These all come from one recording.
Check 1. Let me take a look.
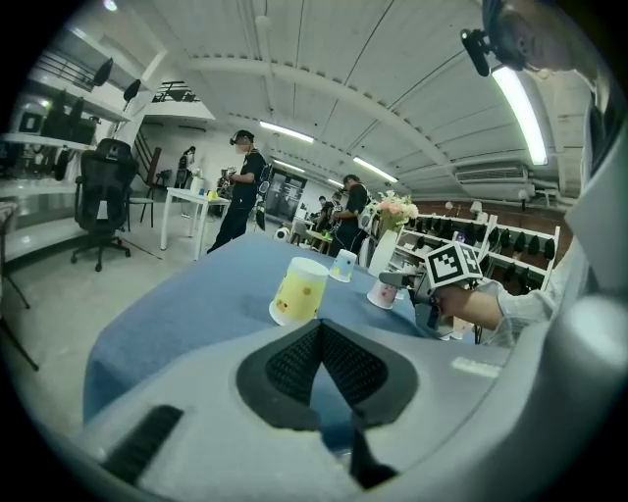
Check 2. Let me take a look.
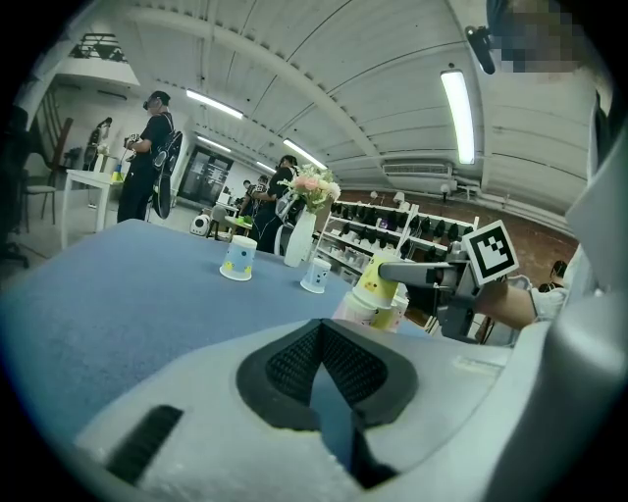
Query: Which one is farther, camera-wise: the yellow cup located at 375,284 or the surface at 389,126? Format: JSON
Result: {"value": "surface at 389,126"}
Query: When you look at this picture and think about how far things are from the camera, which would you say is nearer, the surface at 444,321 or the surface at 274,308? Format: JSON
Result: {"value": "surface at 444,321"}
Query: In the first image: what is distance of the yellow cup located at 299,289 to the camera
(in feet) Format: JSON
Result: {"value_ft": 0.6}
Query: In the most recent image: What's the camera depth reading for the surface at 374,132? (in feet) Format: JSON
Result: {"value_ft": 6.9}
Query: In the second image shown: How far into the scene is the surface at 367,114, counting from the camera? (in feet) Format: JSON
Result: {"value_ft": 5.8}
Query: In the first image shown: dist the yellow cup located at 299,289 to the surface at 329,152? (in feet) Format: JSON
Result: {"value_ft": 15.0}
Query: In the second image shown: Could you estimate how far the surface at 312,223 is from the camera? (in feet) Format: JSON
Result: {"value_ft": 1.8}
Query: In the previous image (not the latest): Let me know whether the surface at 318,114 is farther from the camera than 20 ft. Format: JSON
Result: {"value": false}
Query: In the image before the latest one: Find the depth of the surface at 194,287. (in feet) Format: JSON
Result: {"value_ft": 0.6}
